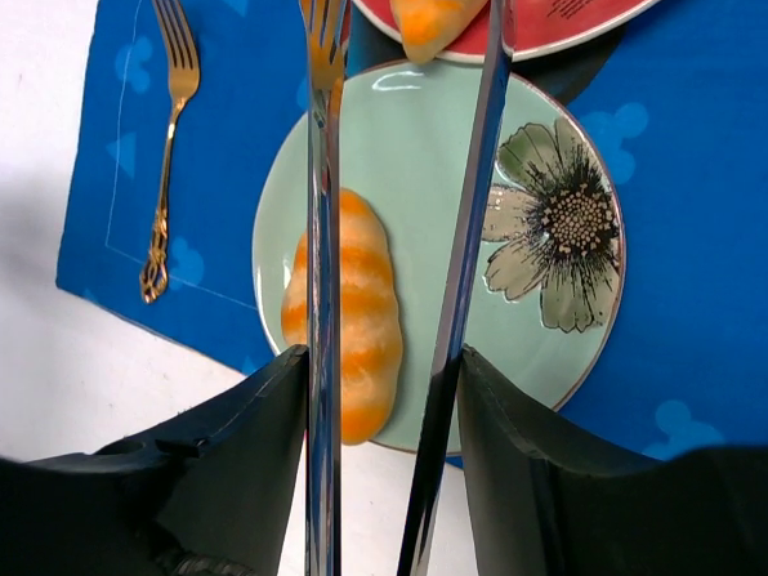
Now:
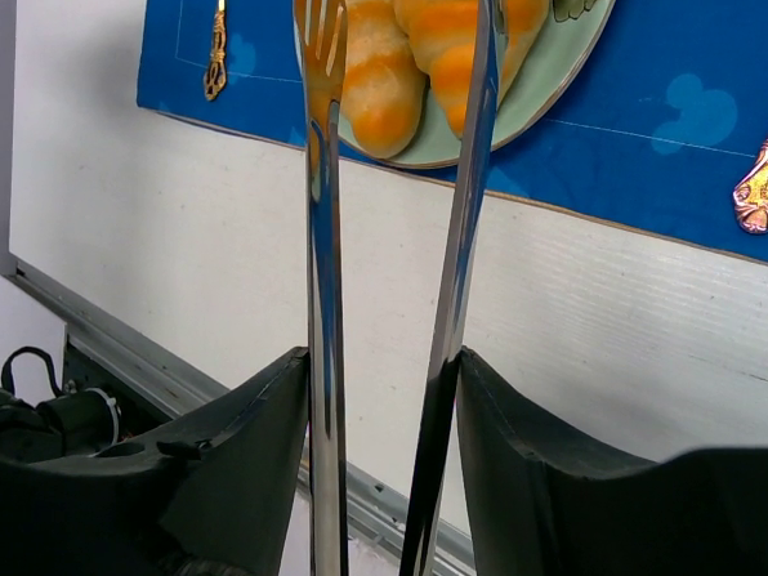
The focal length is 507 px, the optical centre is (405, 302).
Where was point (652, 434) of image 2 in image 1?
out of view
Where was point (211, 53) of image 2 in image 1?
[150, 251]
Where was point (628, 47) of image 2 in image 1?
[616, 361]
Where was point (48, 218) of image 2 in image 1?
out of view
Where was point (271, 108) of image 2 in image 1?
[221, 328]
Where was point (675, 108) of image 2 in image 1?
[665, 433]
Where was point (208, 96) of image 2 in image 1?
[145, 296]
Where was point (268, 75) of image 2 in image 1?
[218, 291]
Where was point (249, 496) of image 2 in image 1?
on the gripper
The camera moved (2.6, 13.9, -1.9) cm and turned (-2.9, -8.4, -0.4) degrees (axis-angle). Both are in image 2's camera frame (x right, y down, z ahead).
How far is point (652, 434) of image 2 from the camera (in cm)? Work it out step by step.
In image 1: out of view, so can't triangulate
Depth ≈ 25.3 cm
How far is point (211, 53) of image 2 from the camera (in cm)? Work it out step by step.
In image 1: (150, 251)
Lens distortion: small
Without the rotation = (150, 251) rotated by (2.9, 8.4, 0.4) degrees = (237, 227)
Shift in y = 227 − 53 = 174 px
Pixels from centre = 227 − 302 = -75 px
Depth = (focal length × move down − pixels from centre × move ahead) / shift = (507 × 13.9 − (-75) × (-1.9)) / 174 = (7047.3 − 142.5) / 174 = 6904.8 / 174 = 39.7 cm
